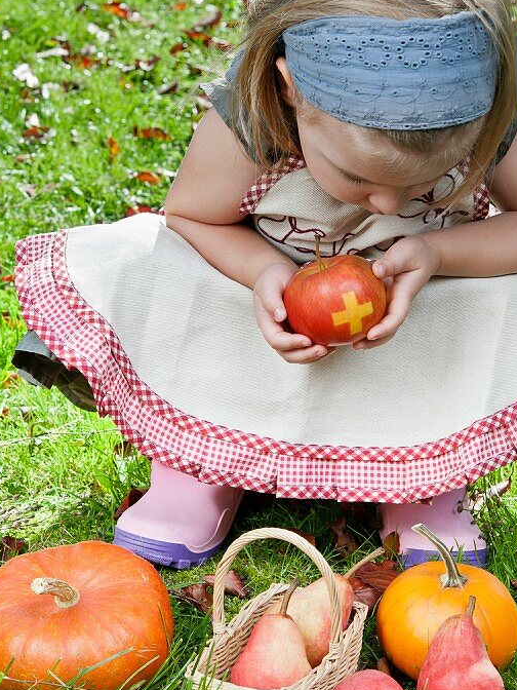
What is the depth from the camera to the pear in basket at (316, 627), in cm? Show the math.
Opposite edges: (319, 578), (318, 664)
Real size parallel to the image plane ≈ 16.8 cm
Size in the image = sqrt((319 - 318)^2 + (664 - 578)^2) = 86 px
Focal length ≈ 1080 px
Distance from the camera = focal length * real size / size in the image = 1080 * 16.8 / 86 = 211.0 cm
